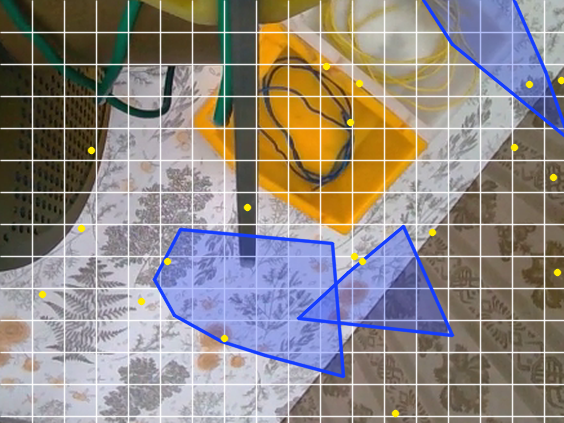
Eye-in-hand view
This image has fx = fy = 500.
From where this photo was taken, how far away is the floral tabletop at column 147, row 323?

Somewhere near 597 millimeters.

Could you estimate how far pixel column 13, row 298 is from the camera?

Pixel column 13, row 298 sits about 535 millimeters away.

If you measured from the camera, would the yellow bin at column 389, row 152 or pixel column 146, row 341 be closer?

The yellow bin at column 389, row 152 sits closer.

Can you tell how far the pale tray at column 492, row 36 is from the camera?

Estimated at 443 millimeters.

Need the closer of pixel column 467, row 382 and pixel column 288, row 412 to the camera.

The nearer one is pixel column 467, row 382.

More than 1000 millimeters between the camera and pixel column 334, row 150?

no

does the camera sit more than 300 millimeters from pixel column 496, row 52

yes

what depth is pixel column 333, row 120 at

498 millimeters or so.

